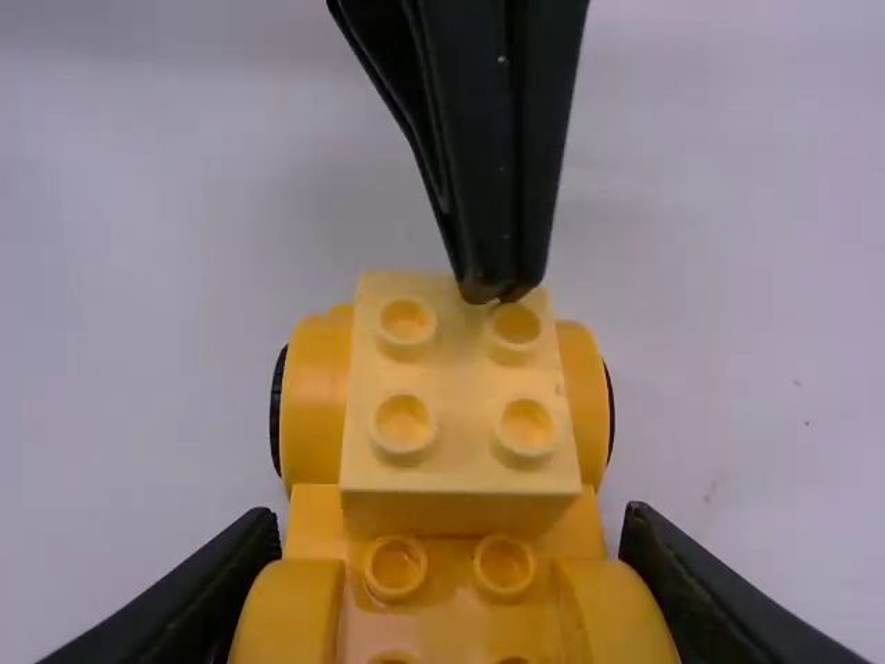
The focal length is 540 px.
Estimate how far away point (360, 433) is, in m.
0.073
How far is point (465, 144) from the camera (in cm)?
6.5
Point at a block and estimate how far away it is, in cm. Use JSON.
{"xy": [459, 441], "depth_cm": 7.3}
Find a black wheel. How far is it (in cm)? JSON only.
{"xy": [281, 360], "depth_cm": 9.6}
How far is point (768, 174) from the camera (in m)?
0.193
